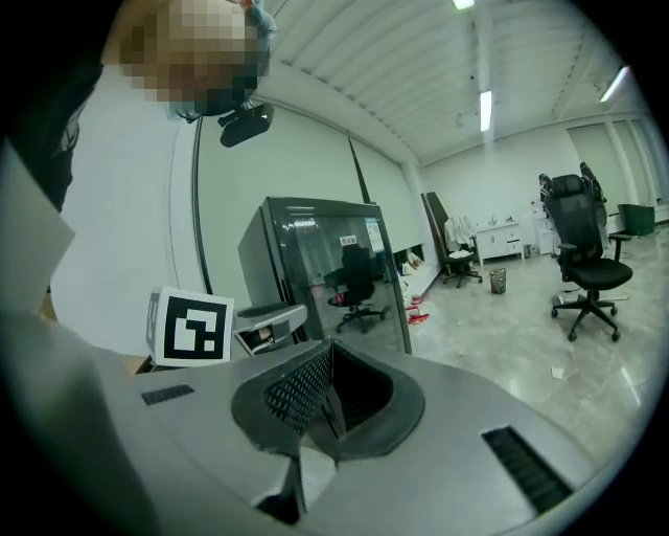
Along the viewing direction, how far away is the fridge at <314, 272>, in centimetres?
32.5 centimetres
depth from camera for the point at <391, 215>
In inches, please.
92.9 inches
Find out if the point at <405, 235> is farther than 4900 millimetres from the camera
no
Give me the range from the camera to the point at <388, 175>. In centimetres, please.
257.3 centimetres
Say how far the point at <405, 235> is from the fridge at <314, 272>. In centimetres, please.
266.1 centimetres
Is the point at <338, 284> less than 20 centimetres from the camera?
no
